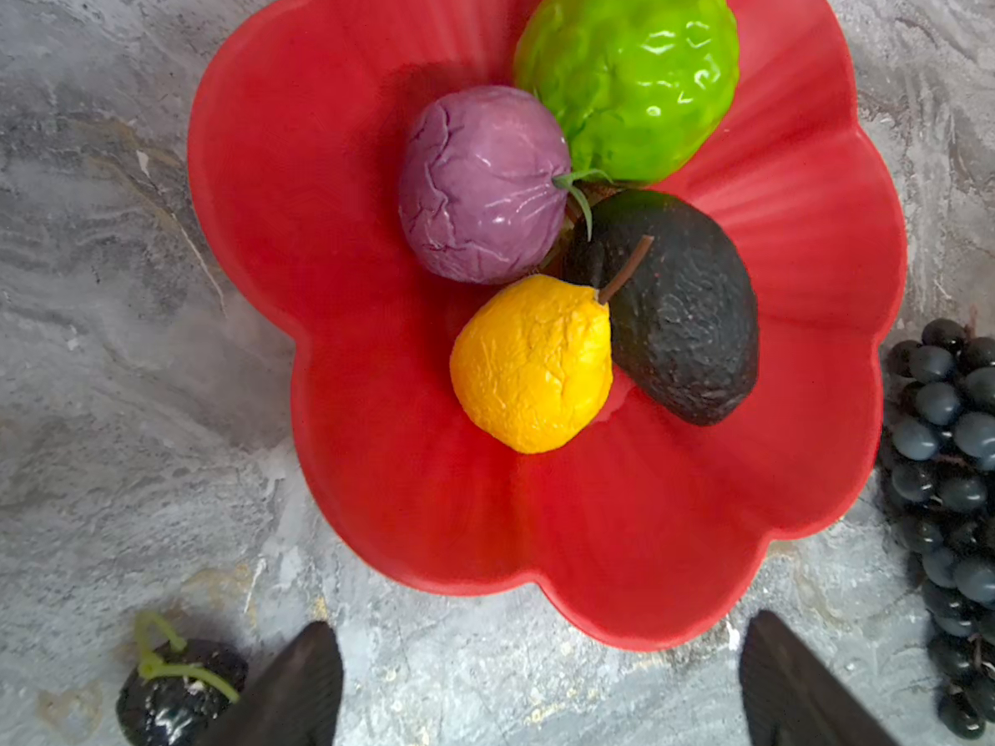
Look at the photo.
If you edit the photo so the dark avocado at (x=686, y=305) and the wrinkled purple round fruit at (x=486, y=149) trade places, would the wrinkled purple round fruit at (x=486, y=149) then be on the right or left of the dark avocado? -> right
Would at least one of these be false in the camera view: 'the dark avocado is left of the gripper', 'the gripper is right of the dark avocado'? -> yes
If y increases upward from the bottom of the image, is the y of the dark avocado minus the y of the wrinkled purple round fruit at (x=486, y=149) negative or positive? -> negative
